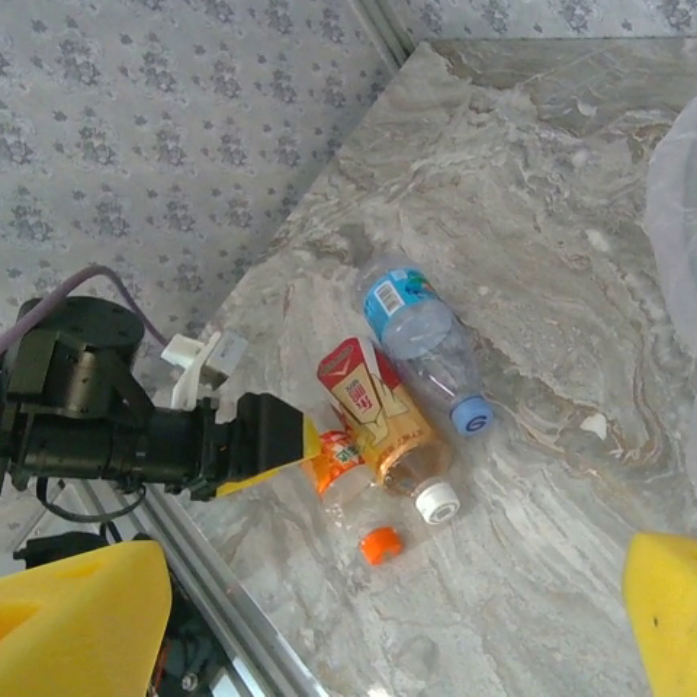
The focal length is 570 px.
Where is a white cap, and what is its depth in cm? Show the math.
Position in the image: (437, 501)
Opposite edges: (421, 514), (453, 492)
Size in the image = sqrt((453 - 421)^2 + (514 - 492)^2) = 39 px
True size ≈ 2.9 cm
Distance = focal length * true size / size in the image = 570 * 2.9 / 39 = 42.4 cm
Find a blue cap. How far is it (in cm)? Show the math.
Position in the image: (472, 414)
Opposite edges: (454, 425), (489, 407)
Size in the image = sqrt((489 - 454)^2 + (425 - 407)^2) = 39 px
True size ≈ 3.1 cm
Distance = focal length * true size / size in the image = 570 * 3.1 / 39 = 45.3 cm
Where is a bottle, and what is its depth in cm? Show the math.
Position in the image: (421, 334)
Opposite edges: (397, 365), (461, 324)
Size in the image = sqrt((461 - 397)^2 + (365 - 324)^2) = 76 px
True size ≈ 6.8 cm
Distance = focal length * true size / size in the image = 570 * 6.8 / 76 = 51.0 cm
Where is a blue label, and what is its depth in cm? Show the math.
Position in the image: (398, 289)
Opposite edges: (367, 319), (424, 276)
Size in the image = sqrt((424 - 367)^2 + (319 - 276)^2) = 71 px
True size ≈ 6.6 cm
Distance = focal length * true size / size in the image = 570 * 6.6 / 71 = 53.0 cm
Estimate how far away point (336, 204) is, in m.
0.748
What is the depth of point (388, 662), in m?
0.430
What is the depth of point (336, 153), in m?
0.808
